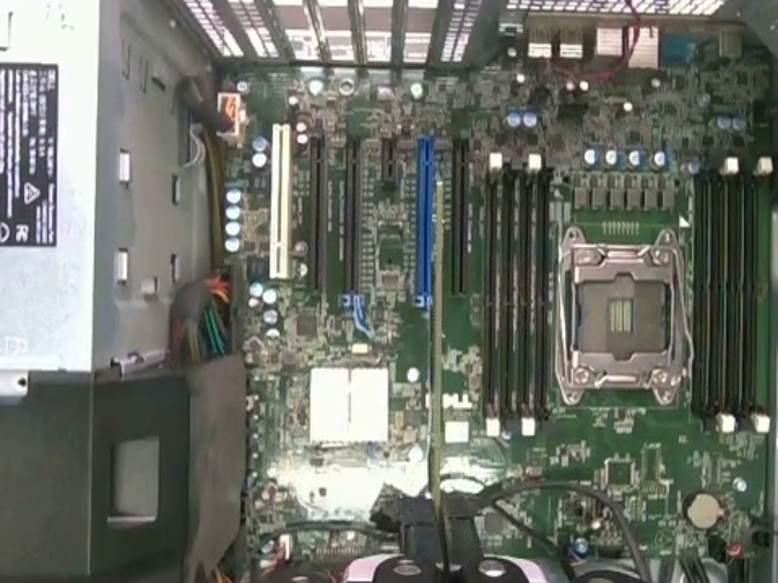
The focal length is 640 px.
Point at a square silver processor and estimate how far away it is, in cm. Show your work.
Location: (624, 338)
Edges: (623, 388), (625, 245)
Size in pixels = √((625 - 623)² + (388 - 245)²) = 143 px
True size ≈ 8.3 cm
Depth = focal length · true size / size in pixels = 640 · 8.3 / 143 = 37.1 cm
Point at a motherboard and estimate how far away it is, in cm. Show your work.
Location: (603, 362)
Edges: (244, 298), (765, 298)
Size in pixels = 765 - 244 = 521 px
True size ≈ 30.6 cm
Depth = focal length · true size / size in pixels = 640 · 30.6 / 521 = 37.6 cm
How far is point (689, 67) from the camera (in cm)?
38.0
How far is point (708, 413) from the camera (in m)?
0.367
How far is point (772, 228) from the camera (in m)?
0.379
